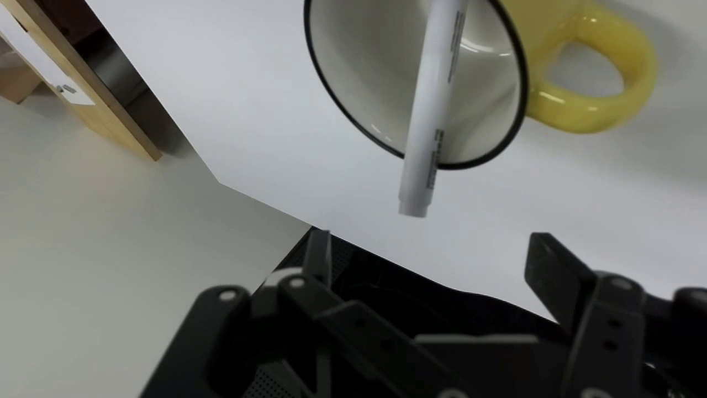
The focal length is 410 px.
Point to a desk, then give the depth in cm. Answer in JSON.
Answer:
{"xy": [114, 121], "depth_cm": 113.7}

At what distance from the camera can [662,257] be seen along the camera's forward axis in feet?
0.847

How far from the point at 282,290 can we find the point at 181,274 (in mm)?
1012

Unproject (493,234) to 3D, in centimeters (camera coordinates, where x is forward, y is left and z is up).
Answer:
(35.1, -11.9, -2.9)

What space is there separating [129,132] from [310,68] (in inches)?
39.11

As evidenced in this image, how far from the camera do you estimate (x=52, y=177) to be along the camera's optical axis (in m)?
1.199

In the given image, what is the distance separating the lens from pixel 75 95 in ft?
3.805

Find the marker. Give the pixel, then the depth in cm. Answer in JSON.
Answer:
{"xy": [433, 90], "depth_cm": 17.4}

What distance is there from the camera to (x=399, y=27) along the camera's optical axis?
0.710ft

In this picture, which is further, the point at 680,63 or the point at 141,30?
the point at 141,30

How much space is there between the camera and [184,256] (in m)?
1.050

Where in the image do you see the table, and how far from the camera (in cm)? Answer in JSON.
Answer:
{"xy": [243, 105], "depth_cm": 46.5}

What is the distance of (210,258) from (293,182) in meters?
0.605

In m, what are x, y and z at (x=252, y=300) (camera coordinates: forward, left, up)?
(0.116, 0.030, -0.028)

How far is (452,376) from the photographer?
0.075 m

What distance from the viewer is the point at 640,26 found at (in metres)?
0.174

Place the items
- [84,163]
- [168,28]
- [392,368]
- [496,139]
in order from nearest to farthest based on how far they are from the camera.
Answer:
[392,368]
[496,139]
[168,28]
[84,163]

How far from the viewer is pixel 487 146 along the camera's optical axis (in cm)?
16.2

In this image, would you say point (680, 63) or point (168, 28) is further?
point (168, 28)

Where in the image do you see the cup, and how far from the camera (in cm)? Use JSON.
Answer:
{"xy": [370, 72], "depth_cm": 20.3}

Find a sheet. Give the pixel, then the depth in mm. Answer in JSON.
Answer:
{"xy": [50, 63], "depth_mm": 1078}

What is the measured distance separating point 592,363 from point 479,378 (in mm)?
22
